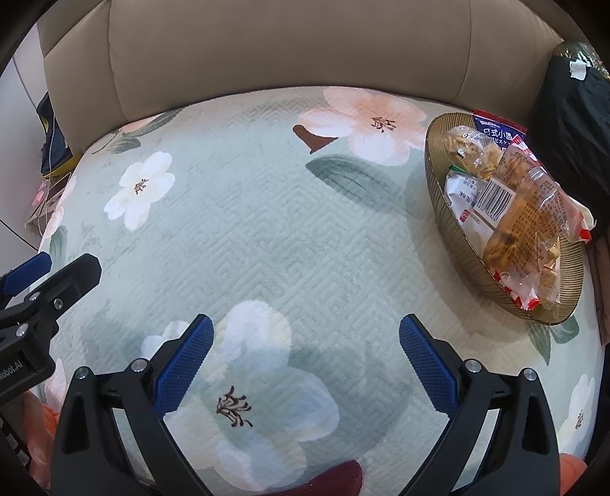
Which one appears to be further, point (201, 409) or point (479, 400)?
point (201, 409)

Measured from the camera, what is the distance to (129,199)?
0.262m

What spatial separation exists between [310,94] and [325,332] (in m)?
0.339

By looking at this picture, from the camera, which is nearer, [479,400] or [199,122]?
[479,400]

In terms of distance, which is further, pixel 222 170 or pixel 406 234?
pixel 222 170

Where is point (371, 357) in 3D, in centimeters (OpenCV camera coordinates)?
(5.5, 8.8, 17.8)

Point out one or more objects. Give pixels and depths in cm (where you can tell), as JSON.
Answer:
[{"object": "amber ribbed glass bowl", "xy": [439, 183]}, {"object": "blue biscuit pack", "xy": [500, 132]}, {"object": "beige sofa backrest", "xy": [286, 50], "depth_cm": 26.2}, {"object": "floral quilted cover", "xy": [286, 229], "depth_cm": 23.0}]

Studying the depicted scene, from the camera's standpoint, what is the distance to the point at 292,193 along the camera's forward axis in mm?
248

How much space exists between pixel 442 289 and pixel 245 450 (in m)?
0.237

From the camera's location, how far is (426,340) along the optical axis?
8.6 cm

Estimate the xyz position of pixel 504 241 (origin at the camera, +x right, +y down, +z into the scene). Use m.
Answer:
(0.141, -0.007, 0.122)

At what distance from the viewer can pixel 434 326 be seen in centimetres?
18.3

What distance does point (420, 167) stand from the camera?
10.30 inches

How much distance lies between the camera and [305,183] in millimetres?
253

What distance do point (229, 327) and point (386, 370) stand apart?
0.462ft

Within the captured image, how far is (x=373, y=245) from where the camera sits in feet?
0.716

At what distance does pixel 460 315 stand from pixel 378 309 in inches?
3.41

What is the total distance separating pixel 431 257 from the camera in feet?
0.685
